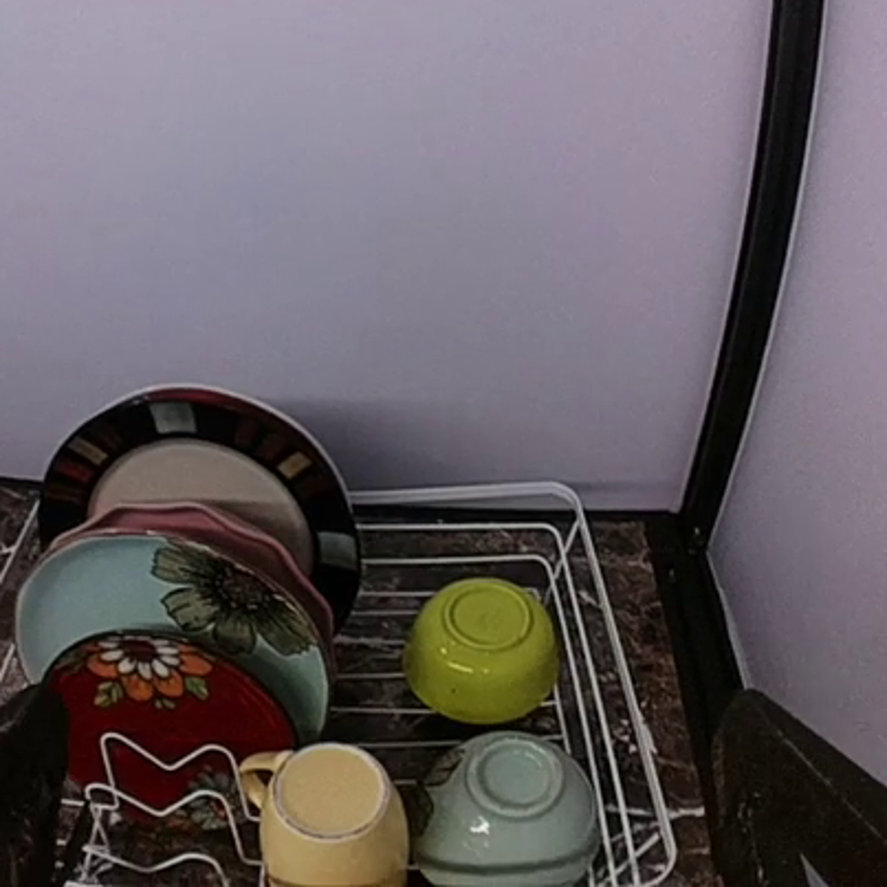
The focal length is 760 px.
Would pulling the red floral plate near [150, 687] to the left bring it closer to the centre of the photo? no
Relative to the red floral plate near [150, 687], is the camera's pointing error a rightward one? yes
